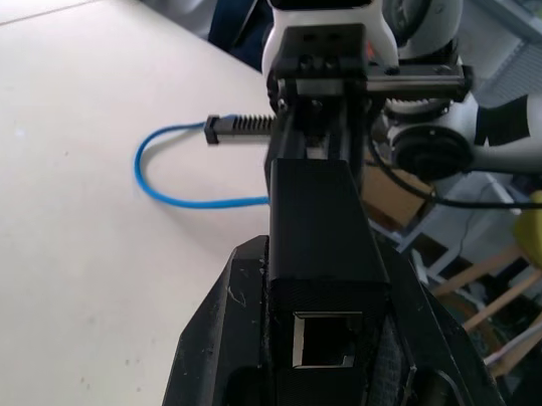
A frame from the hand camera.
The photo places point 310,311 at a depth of 64 mm.
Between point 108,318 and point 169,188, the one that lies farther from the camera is point 169,188.
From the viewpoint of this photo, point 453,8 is 223 mm away.
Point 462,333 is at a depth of 64 mm.
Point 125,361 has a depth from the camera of 188 mm.
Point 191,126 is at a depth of 389 mm.
